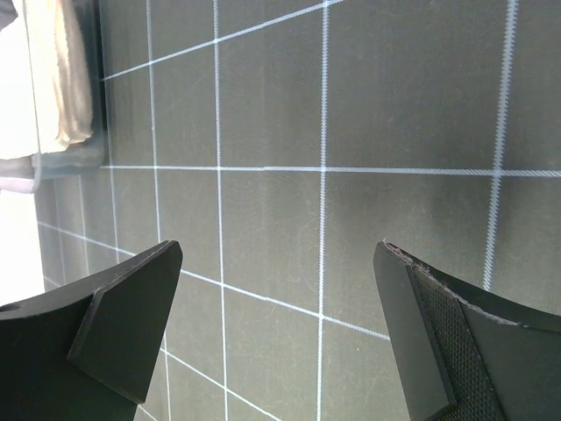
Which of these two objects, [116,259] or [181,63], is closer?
[181,63]

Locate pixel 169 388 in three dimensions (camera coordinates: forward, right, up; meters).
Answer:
(0.407, -0.134, -0.213)

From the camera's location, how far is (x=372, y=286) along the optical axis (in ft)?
0.739

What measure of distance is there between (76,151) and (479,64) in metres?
0.415

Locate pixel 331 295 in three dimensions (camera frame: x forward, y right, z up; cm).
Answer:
(24.5, 3.6, -6.1)

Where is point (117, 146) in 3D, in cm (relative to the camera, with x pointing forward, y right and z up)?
(41.9, -20.1, 7.9)

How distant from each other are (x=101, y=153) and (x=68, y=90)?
8.0cm

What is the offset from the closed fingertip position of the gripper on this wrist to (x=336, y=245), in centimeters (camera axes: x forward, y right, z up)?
(8.9, 4.0, -0.6)

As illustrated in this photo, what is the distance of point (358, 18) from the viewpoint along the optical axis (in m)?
0.210

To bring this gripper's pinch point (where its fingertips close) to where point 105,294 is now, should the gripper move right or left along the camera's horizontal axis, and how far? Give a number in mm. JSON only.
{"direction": "left", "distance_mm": 42}

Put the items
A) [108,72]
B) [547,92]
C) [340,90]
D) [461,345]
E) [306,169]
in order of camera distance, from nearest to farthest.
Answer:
[461,345]
[547,92]
[340,90]
[306,169]
[108,72]

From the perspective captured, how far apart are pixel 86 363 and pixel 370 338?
0.190m

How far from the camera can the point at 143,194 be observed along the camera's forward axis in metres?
0.393

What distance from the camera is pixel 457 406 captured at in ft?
0.265

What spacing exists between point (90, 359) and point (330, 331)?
194 millimetres

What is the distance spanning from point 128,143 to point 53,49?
12.1 cm

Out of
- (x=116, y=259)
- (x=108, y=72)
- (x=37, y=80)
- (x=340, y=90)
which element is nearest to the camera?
(x=340, y=90)

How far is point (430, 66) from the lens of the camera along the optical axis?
0.616ft

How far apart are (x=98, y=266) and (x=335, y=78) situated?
43.8 cm

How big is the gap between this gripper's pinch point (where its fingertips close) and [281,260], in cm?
12.5

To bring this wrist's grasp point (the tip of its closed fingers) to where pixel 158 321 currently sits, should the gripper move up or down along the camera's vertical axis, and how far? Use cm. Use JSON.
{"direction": "down", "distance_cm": 2.2}

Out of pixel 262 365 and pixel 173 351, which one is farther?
pixel 173 351

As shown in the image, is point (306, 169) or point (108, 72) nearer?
point (306, 169)

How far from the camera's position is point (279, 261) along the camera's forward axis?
0.274 m

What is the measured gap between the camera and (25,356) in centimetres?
6.1

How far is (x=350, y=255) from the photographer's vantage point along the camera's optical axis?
233mm

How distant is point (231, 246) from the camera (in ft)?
1.010
